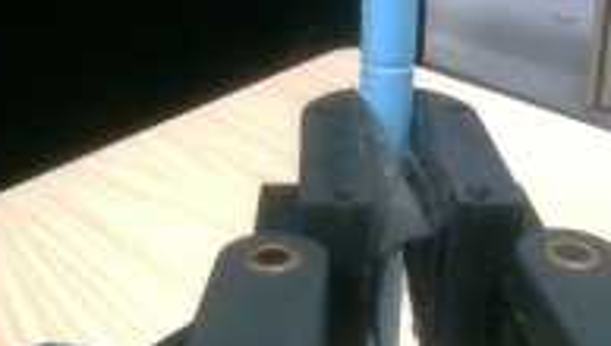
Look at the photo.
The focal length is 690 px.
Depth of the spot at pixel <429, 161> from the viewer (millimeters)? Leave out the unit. 89
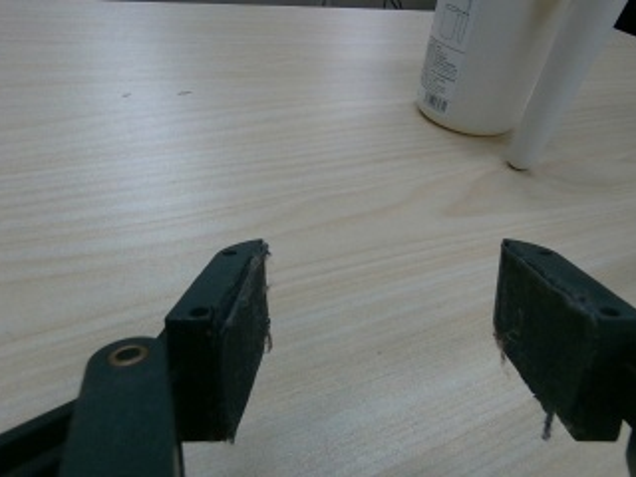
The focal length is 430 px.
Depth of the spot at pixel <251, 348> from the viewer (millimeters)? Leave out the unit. 86
